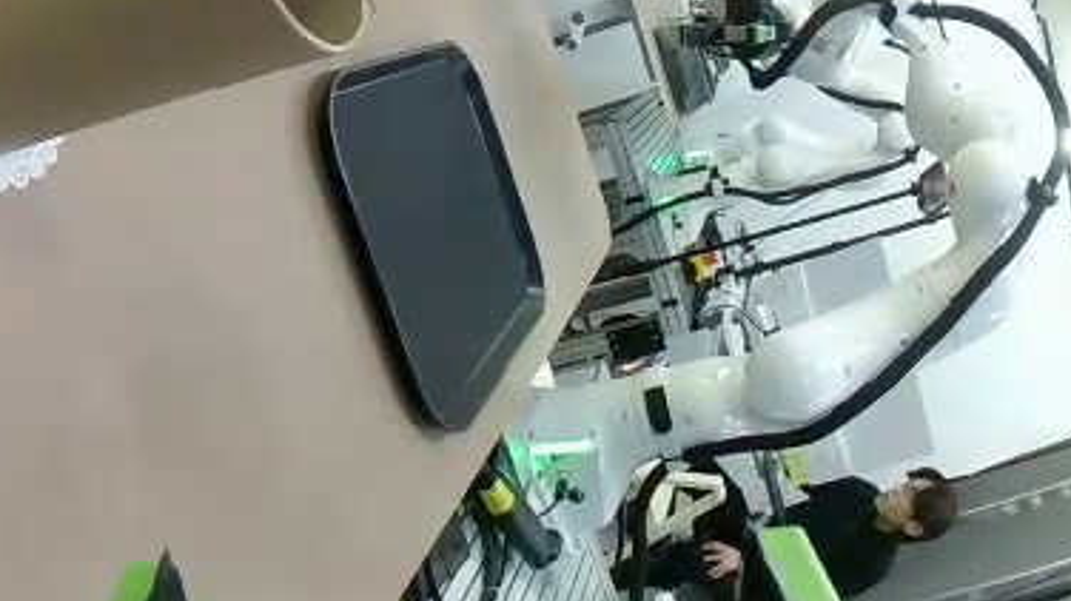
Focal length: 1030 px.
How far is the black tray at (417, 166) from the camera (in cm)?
77.8
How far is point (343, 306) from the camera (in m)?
0.629
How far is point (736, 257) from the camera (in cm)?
304.0
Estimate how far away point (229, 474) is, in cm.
47.5
